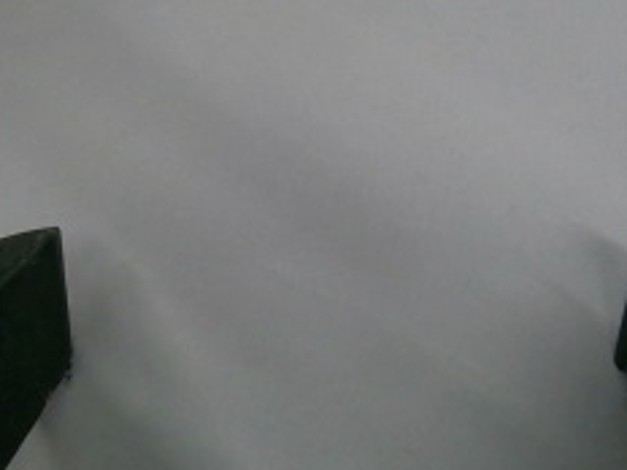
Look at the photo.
<question>What's the range from the camera to the surface at column 131, row 441?
A. 206 millimetres
B. 117 millimetres</question>
<answer>B</answer>
<question>Give me the depth of the surface at column 447, row 320.
A. 447 millimetres
B. 126 millimetres
C. 238 millimetres
D. 67 millimetres</question>
<answer>B</answer>
<question>From the viewpoint of this shot, is the surface at column 241, row 120 under 200 millimetres away?
A. No
B. Yes</question>
<answer>B</answer>
<question>camera to the surface at column 547, row 147 distance pls
A. 504 millimetres
B. 142 millimetres
C. 267 millimetres
D. 75 millimetres</question>
<answer>B</answer>
<question>How far does the surface at column 282, row 109 lie from the point of view of this shot?
A. 78 millimetres
B. 509 millimetres
C. 272 millimetres
D. 145 millimetres</question>
<answer>D</answer>
